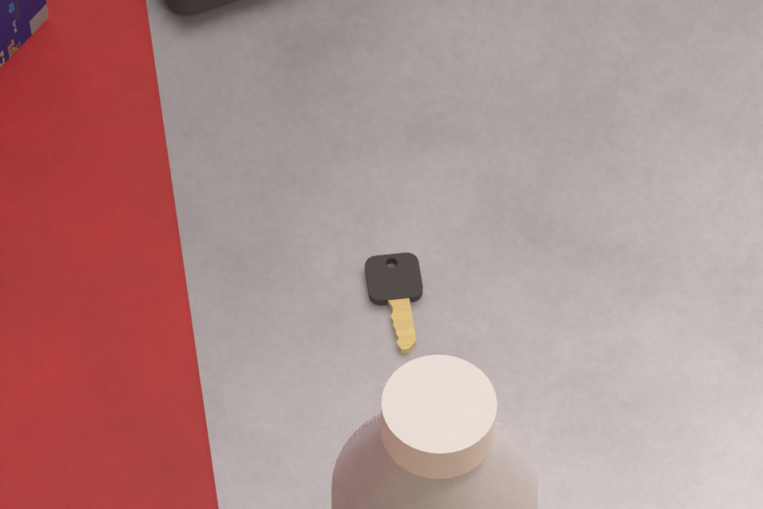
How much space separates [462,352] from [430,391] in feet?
0.587

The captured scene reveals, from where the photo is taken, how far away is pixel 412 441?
0.660 m

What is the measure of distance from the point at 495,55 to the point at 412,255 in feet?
0.311

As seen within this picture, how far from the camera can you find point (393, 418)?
66.3cm

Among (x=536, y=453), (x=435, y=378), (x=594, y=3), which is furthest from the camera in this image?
(x=594, y=3)

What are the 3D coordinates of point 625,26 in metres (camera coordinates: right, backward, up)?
(0.088, -0.927, 0.082)

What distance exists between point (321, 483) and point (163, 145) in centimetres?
14.6

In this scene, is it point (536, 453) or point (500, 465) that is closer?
point (500, 465)

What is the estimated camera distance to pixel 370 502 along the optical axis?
0.684 m

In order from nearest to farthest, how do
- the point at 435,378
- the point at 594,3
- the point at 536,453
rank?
the point at 435,378 → the point at 536,453 → the point at 594,3

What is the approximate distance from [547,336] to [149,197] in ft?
0.479

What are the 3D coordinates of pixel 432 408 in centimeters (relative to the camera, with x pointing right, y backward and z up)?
(1.3, -66.5, -4.0)

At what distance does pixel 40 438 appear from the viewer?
827 millimetres

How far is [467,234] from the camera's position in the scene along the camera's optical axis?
2.868 ft

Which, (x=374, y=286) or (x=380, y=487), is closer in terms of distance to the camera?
(x=380, y=487)

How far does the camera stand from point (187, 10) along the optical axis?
3.036ft

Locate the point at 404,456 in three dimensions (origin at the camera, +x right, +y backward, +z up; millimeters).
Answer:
(6, -665, -52)

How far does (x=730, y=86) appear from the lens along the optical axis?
912 mm

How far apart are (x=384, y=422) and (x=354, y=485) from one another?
0.105 ft

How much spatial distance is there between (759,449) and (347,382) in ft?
0.442

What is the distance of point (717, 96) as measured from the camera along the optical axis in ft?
2.983

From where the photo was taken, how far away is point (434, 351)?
2.779 ft

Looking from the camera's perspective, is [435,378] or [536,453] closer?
[435,378]
